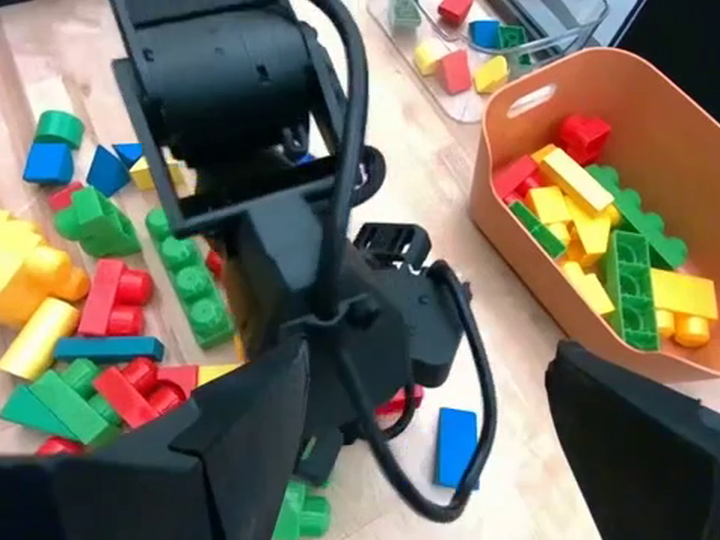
Operator: Nearer to camera: point (289, 202), or point (393, 263)?
Robot: point (289, 202)
Operator: Looking at this photo, what's the depth of point (643, 320), in mm? No need to be exact. Say it as you would aloud.
Robot: four hundred one millimetres
Operator: How far is point (38, 246) away from point (393, 358), in mm? No need to be exact. Say it as you would aloud.
Robot: three hundred eighteen millimetres
Operator: So how far away from us is point (254, 493) in this picture, in mm? No need to be exact. Say it as you would aloud.
Robot: seventy-five millimetres
